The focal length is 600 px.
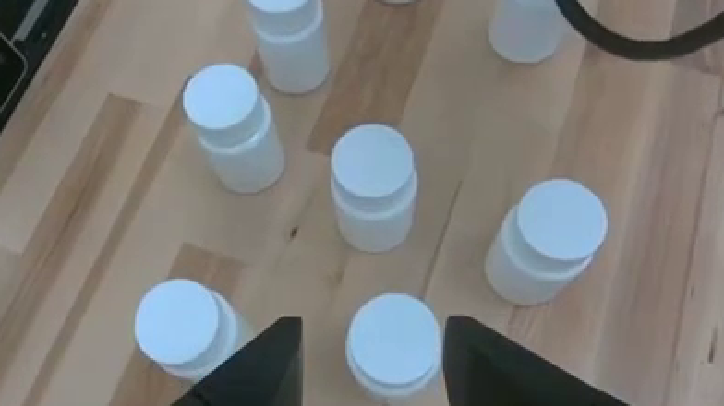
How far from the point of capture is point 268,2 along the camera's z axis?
0.982ft

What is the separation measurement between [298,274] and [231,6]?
18.6 cm

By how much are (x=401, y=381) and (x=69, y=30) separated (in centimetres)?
31.8

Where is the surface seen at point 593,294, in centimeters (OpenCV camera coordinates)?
(11.6, 4.6, 30.8)

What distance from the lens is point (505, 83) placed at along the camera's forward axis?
1.176 feet

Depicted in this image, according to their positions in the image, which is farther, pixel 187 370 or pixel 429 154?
pixel 429 154

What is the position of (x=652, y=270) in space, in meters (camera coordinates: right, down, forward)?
(0.146, 0.034, 0.312)

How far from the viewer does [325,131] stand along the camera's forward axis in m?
0.350

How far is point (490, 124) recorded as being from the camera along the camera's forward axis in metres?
0.348

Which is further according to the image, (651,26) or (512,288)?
(651,26)

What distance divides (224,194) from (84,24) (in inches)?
6.39

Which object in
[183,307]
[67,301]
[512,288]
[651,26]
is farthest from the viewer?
[651,26]

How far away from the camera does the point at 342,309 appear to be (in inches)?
12.14

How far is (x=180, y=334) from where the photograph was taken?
9.23 inches

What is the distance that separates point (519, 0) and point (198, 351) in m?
0.235

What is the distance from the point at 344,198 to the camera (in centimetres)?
27.0

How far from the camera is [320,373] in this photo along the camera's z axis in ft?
0.971

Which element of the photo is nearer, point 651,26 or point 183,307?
point 183,307

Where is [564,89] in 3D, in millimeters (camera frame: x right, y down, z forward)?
(115, -64, 355)

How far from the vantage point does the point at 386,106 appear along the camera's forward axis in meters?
0.355

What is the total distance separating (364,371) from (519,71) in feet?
0.705

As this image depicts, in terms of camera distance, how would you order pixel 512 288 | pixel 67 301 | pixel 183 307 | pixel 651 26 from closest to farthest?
pixel 183 307 → pixel 512 288 → pixel 67 301 → pixel 651 26

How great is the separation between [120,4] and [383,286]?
257 millimetres
